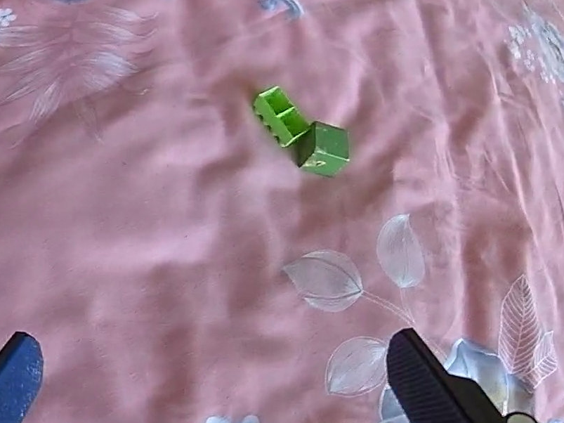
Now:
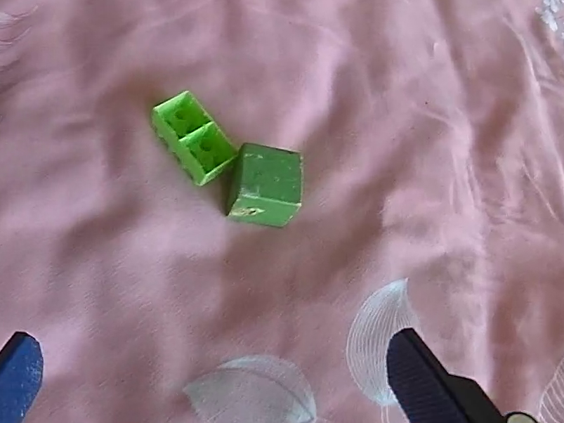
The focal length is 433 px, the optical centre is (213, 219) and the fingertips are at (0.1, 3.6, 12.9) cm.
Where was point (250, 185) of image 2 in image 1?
[320, 146]
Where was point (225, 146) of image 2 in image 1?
[301, 122]
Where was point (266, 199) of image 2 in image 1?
[330, 154]
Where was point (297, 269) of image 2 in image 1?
[344, 201]
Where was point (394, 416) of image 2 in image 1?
[408, 294]
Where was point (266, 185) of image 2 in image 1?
[330, 146]
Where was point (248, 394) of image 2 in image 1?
[321, 273]
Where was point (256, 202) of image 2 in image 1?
[324, 156]
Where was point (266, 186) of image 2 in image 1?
[330, 147]
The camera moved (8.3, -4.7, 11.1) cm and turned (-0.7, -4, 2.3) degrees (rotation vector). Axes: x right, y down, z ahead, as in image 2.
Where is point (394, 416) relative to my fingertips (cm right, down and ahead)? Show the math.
In image 1: (408, 294)
Lens distortion: too large to triangulate
Depth by eye ≈ 18.0 cm
Right of the camera ≈ 8.7 cm
Down from the camera ≈ 9.5 cm
Offset = (right, down, depth) - fingertips = (8.7, 9.5, 18.0) - (0.1, 3.6, 12.9) = (8.6, 5.9, 5.1) cm
Between the fingers? no
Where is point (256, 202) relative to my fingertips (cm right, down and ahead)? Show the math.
In image 1: (324, 156)
Lens distortion: small
With the camera's turn undone = (324, 156) rotated by (0.7, 4, -2.3) degrees = (354, 144)
Shift in x = 354 - 256 = 98 px
Pixels from centre = 354 - 213 = 141 px
Depth = (focal length · move right - pixels from centre · move ahead) / shift = (433 · 8.3 - 141 · 11.1) / 98 = (3593.9 - 1565.1) / 98 = 2028.8 / 98 = 20.7 cm
Right of the camera = (x - centre x) · depth / focal length = (256 - 213) · 20.7 / 433 = 2.1 cm
Down from the camera = (y - centre y) · depth / focal length = (202 - 219) · 20.7 / 433 = -0.8 cm
Offset = (right, down, depth) - fingertips = (2.1, -0.8, 20.7) - (0.1, 3.6, 12.9) = (2.0, -4.4, 7.8) cm
Between the fingers? no
